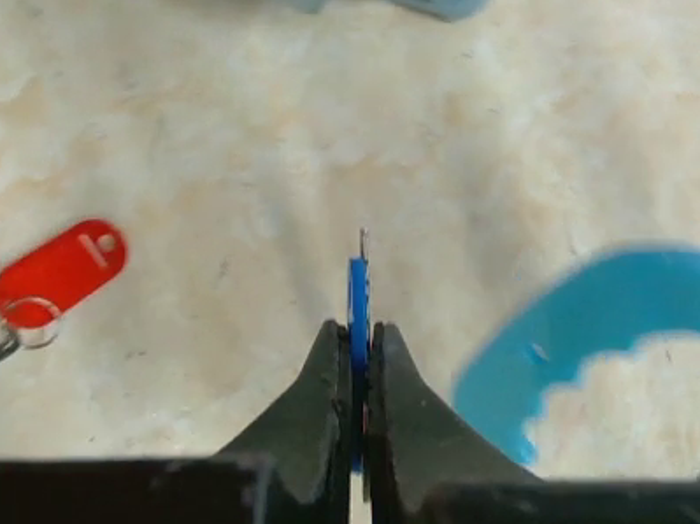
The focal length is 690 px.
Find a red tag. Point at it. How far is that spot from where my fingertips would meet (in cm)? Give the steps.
Where the fingertips would meet: at (366, 341), depth ~ 14.9 cm
Red tag: at (46, 283), depth ~ 22.4 cm
Ahead = object depth - fingertip depth = 22.4 - 14.9 = 7.5 cm
Right of the fingertips ~ -10.4 cm
Down from the fingertips ~ -0.9 cm
Distance = sqrt(ahead**2 + right**2 + down**2) = sqrt(7.5**2 + (-10.4)**2 + (-0.9)**2) = 12.9 cm
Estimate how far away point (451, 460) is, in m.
0.081
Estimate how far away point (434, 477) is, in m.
0.075
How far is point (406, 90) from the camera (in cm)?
34.4
